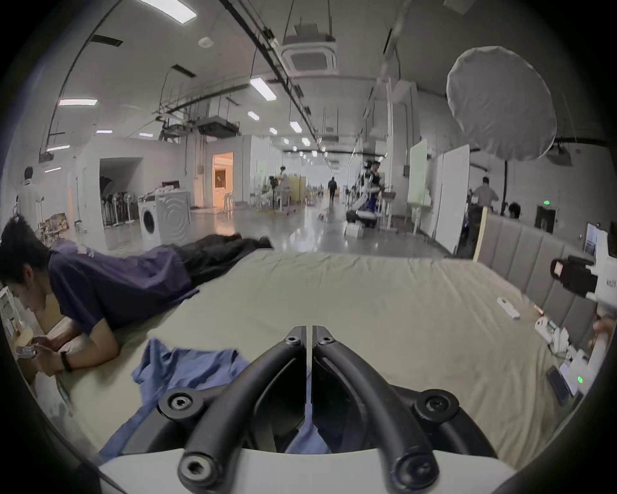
Between point <413, 187> and point <208, 120>, the one that lies farther from the camera is point <208, 120>.
The 3D distance between point <208, 120> and point <320, 204> comes to 17.5 feet.
The range from the camera to point <320, 204> is 22.4 feet.
The range from the camera to point <357, 242> is 9.8 feet.
The scene depth at point <184, 163> is 19.2 feet.
The distance from the camera to point <382, 111> is 17.4 feet.
The estimated distance from point <413, 187> to point <382, 111> is 13.3 feet.
Point <230, 191> is at a depth of 22.5 feet.
